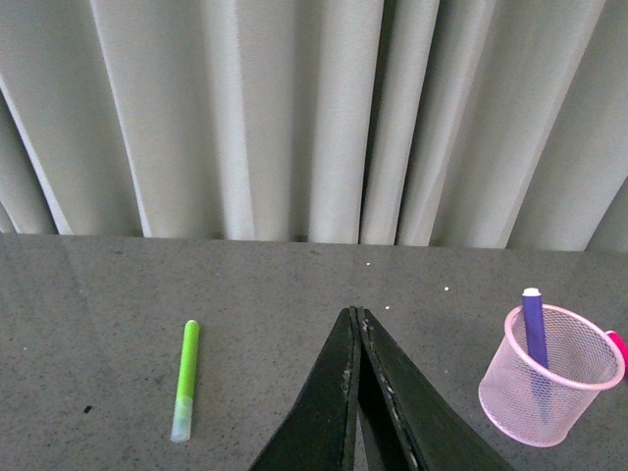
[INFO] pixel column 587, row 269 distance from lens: 0.589 m
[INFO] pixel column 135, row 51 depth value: 0.446 m
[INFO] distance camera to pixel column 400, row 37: 0.442 m
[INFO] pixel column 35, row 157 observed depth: 0.497 m
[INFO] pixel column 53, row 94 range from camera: 0.473 m
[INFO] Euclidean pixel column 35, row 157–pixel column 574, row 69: 0.675 m
